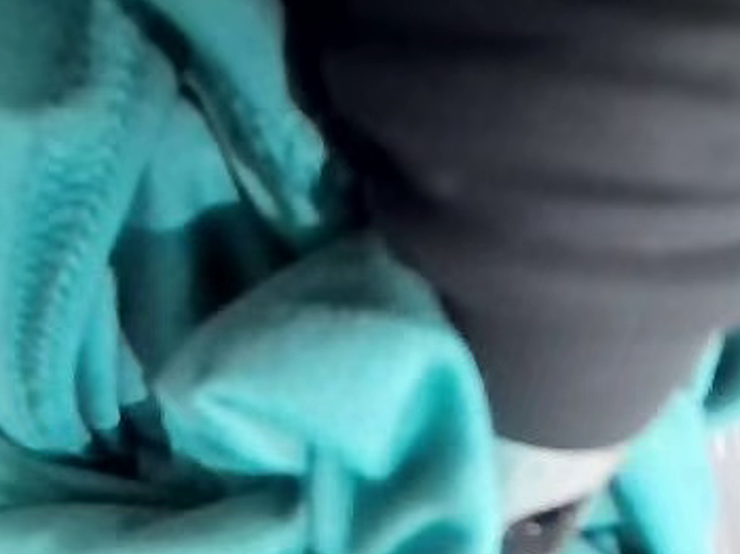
point x=41, y=305 distance to camera (centimeters)	6.7
point x=111, y=375 / point x=212, y=536 distance (centimeters)	2.2
straight-line distance point x=34, y=288 to point x=165, y=163 (centimeters)	2.0
point x=212, y=536 camera depth (centimeters)	6.9
spatial distance point x=39, y=125 to point x=41, y=305 (centimeters)	1.9
